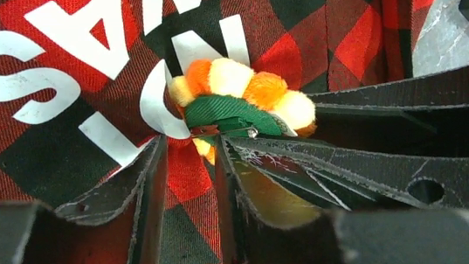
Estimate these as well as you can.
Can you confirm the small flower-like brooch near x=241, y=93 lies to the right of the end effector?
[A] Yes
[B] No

A

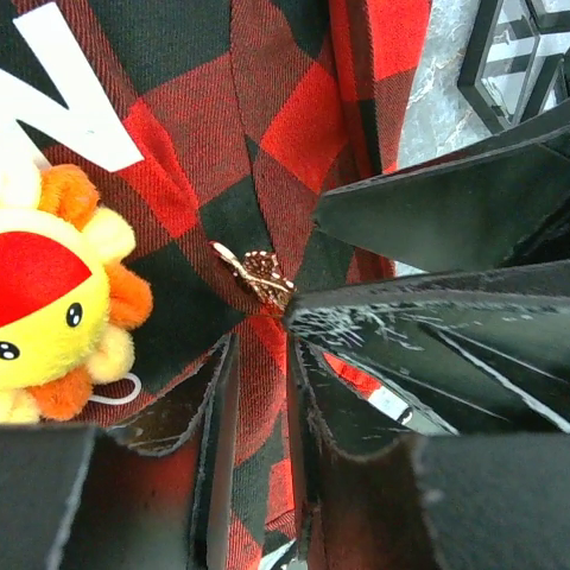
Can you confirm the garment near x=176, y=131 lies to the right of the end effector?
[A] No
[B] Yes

A

